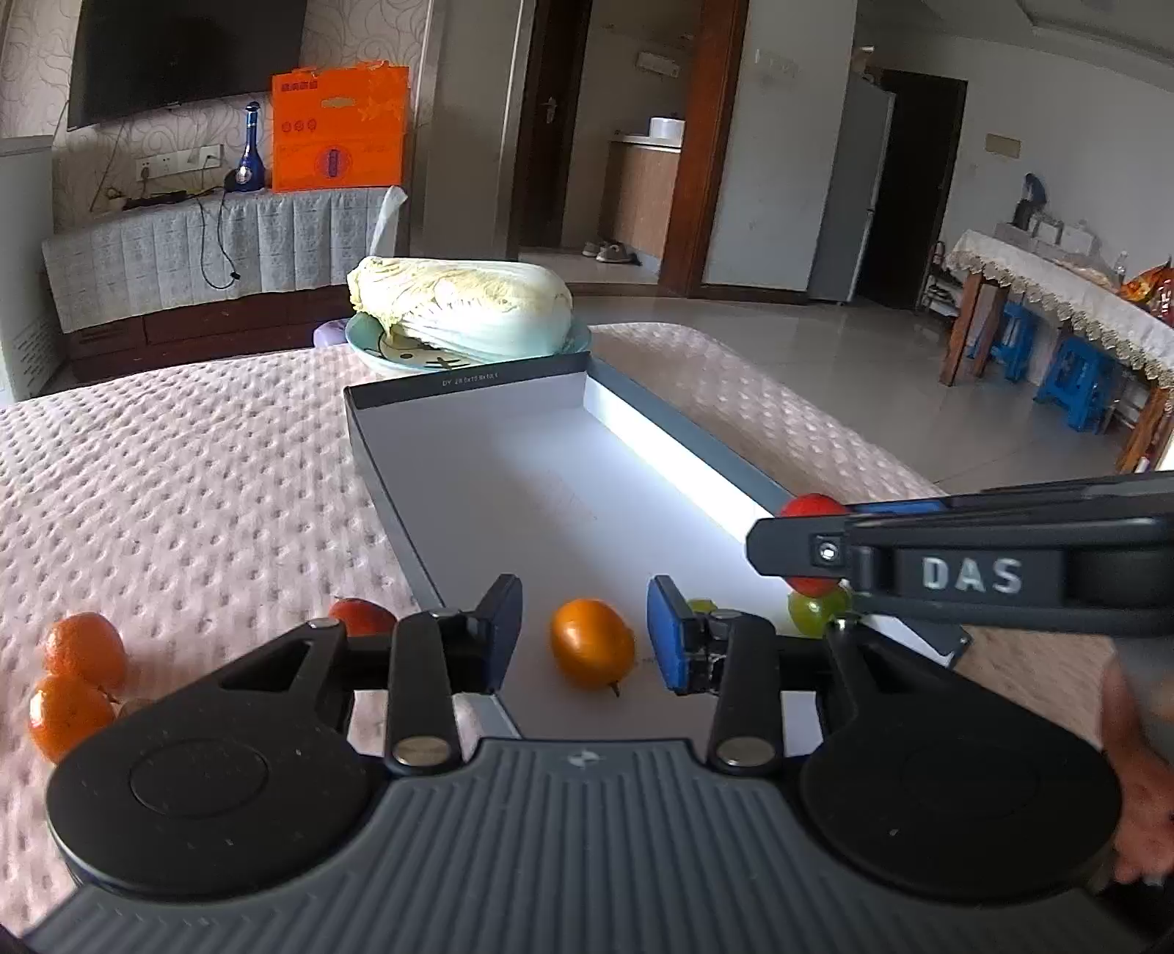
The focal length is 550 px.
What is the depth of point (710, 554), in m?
0.278
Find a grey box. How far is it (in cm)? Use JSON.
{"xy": [470, 397], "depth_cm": 34.5}
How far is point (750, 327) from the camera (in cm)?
245.2
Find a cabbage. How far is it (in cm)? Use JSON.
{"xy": [463, 309], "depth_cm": 39.7}
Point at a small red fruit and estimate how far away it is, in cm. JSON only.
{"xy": [360, 615], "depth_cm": 18.3}
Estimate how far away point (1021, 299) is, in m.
2.517
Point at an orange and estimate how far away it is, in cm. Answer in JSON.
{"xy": [591, 652], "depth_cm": 19.0}
